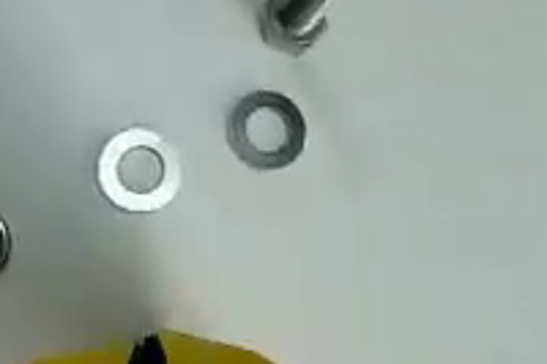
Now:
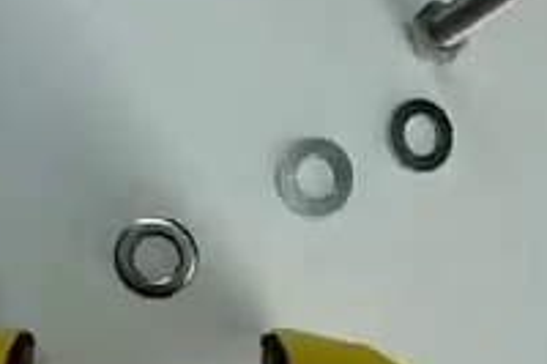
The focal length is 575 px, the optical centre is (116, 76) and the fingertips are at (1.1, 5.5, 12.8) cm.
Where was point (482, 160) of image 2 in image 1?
[339, 152]
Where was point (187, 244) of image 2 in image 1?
[1, 230]
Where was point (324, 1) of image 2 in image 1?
out of view
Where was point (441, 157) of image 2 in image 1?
[293, 153]
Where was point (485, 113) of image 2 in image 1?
[343, 103]
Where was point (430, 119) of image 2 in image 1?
[279, 112]
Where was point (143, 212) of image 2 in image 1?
out of view
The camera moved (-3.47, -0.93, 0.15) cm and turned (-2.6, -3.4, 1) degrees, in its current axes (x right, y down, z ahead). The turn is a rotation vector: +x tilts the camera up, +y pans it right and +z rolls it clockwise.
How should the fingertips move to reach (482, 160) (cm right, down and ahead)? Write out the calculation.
Match in image 1: (339, 152)
Lens distortion: too large to triangulate
Depth: about 13.6 cm
Right of the camera: about 10.2 cm
Down from the camera: about 2.3 cm
From the fingertips = (right, down, depth) - fingertips = (10.2, 2.3, 13.6) - (1.1, 5.5, 12.8) = (9.1, -3.2, 0.8) cm
Between the fingers? no
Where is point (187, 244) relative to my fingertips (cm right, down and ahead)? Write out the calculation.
Match in image 1: (1, 230)
Lens distortion: small
Without the rotation = (1, 230) rotated by (2.6, 3.4, -1) degrees = (40, 203)
Parallax in x = 40 - 187 = -147 px
Pixels from centre = 40 - 116 = -76 px
Depth = (focal length * move right - pixels from centre * move ahead) / parallax = (575 * (-3.47) - (-76) * 0.15) / (-147) = (-1995.25 - (-11.4)) / (-147) = -1983.85 / (-147) = 13.5 cm
Right of the camera: about 1.7 cm
Down from the camera: about 4.1 cm
From the fingertips = (right, down, depth) - fingertips = (1.7, 4.1, 13.5) - (1.1, 5.5, 12.8) = (0.6, -1.4, 0.7) cm
Between the fingers? maybe
